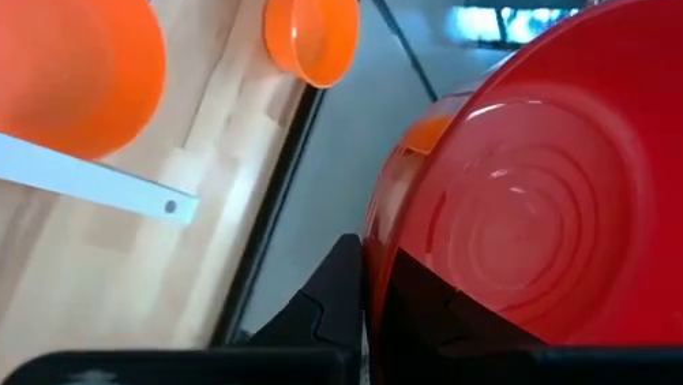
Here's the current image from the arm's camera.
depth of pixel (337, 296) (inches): 2.9
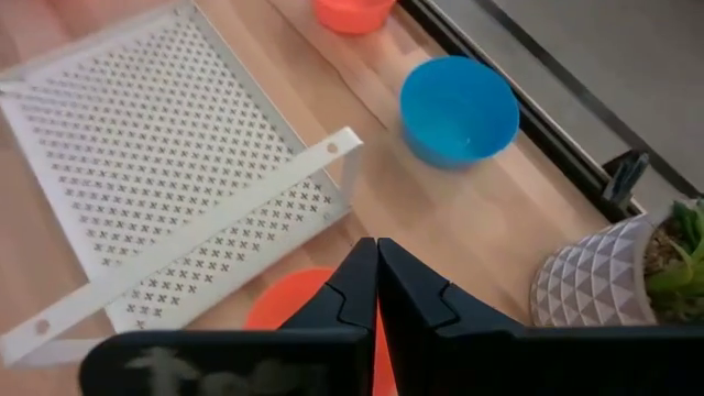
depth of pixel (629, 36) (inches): 66.7
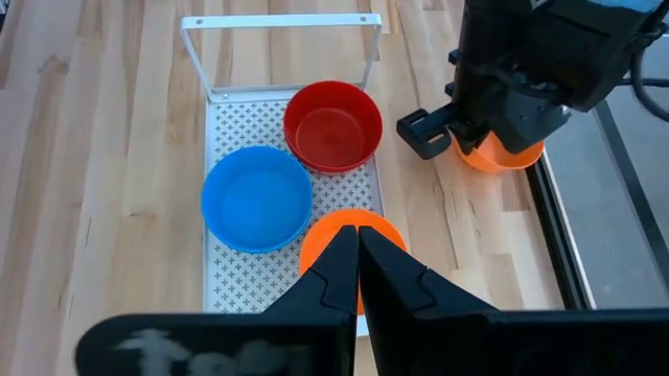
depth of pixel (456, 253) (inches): 17.0
